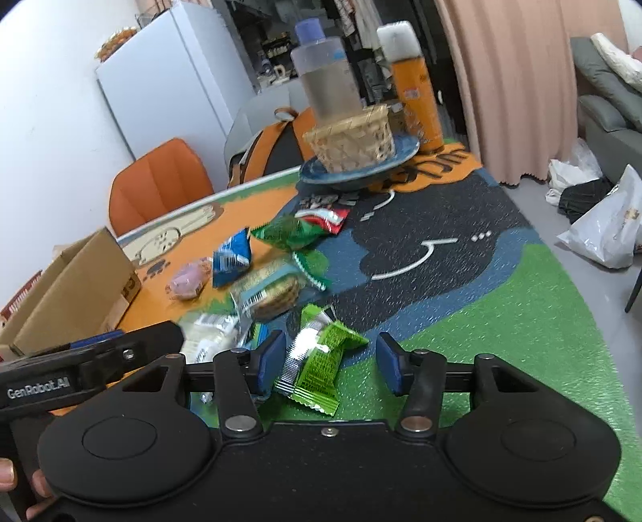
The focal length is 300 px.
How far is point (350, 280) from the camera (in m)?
0.236
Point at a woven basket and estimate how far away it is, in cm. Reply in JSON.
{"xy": [357, 142], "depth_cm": 32.3}
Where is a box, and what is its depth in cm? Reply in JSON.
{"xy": [85, 290], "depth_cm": 25.6}
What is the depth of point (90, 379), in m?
0.094
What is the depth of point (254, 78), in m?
1.454
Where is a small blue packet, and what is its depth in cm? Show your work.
Location: (232, 258)
Edge pixels: (212, 257), (251, 257)
Size in pixels = 251 - 212 = 39 px
Physical size: about 3.8 cm
Distance = focal length * physical size / size in pixels = 300 * 3.8 / 39 = 29.2 cm
